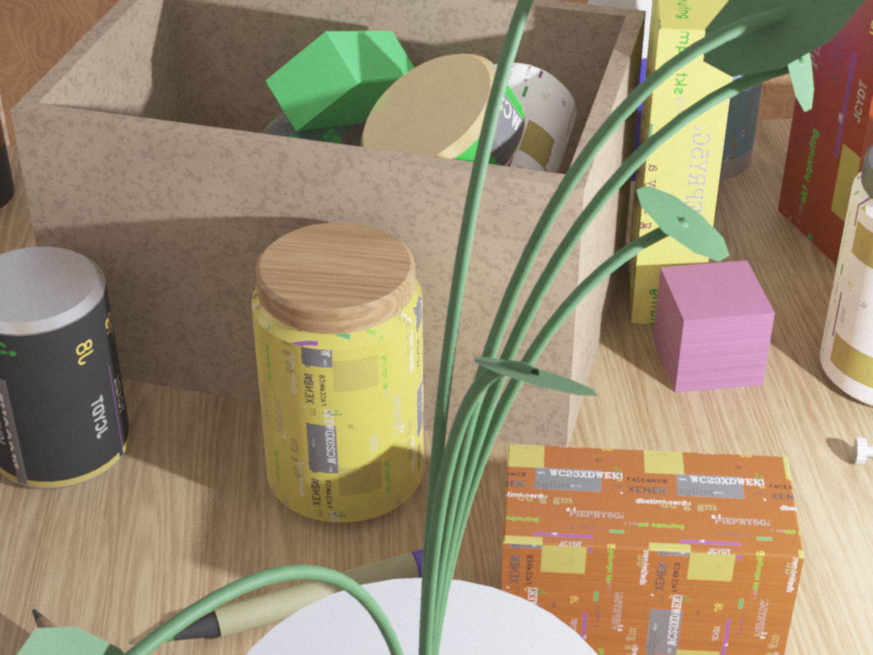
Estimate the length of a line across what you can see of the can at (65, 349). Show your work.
True span ~ 12.5 cm
Edges: (65, 249), (65, 487)
Span in pixels = 487 - 249 = 238 px
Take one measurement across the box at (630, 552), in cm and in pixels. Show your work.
True span ~ 12.9 cm
Edges: (503, 547), (803, 560)
Span in pixels = sqrt((803 - 503)**2 + (560 - 547)**2) = 300 px
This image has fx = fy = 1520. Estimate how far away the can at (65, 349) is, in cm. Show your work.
Distance from the camera = focal length * true span / span in pixels = 1520 * 12.5 / 238 = 79.8 cm
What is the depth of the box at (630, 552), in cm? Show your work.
Distance from the camera = focal length * true span / span in pixels = 1520 * 12.9 / 300 = 65.4 cm
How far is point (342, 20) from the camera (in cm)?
92.0
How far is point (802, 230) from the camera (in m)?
0.995
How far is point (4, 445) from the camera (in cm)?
78.7
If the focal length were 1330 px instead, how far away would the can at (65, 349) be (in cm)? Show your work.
Distance from the camera = focal length * true span / span in pixels = 1330 * 12.5 / 238 = 69.9 cm
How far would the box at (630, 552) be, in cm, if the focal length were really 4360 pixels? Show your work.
Distance from the camera = focal length * true span / span in pixels = 4360 * 12.9 / 300 = 187.5 cm
